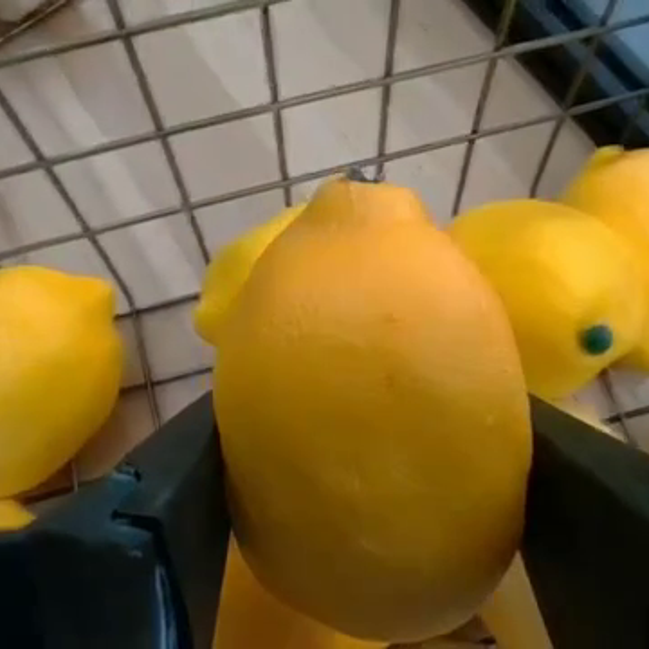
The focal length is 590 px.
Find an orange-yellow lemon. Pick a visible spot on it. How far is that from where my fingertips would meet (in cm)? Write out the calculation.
Where the fingertips would meet: at (366, 427), depth ≈ 10.9 cm
Orange-yellow lemon: at (370, 397), depth ≈ 7.7 cm
Ahead = object depth - fingertip depth = 7.7 - 10.9 = -3.2 cm
Right of the fingertips ≈ -0.3 cm
Down from the fingertips ≈ -0.9 cm
Total distance = sqrt(ahead^2 + right^2 + down^2) = sqrt((-3.2)^2 + (-0.3)^2 + (-0.9)^2) = 3.3 cm
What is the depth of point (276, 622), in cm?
10.8
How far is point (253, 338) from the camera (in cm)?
8.3
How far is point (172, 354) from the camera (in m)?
0.19
